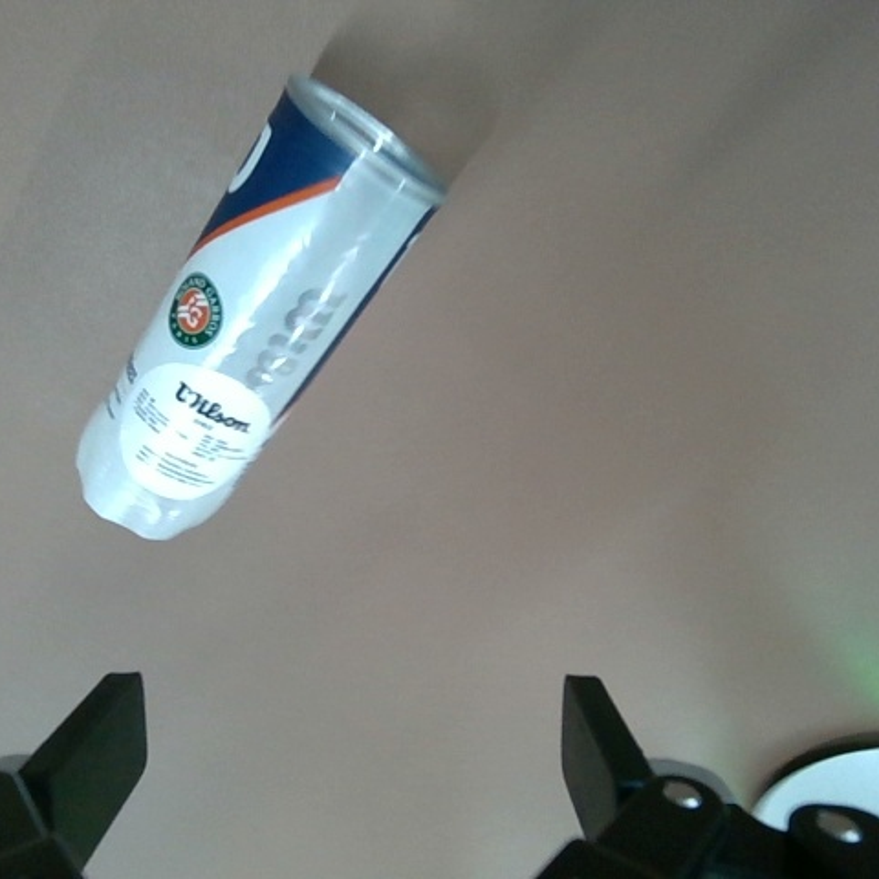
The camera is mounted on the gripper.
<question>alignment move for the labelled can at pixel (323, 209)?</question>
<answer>Left: 17 millimeters, up: 139 millimeters.</answer>
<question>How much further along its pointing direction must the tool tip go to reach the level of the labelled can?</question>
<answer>~104 millimeters.</answer>
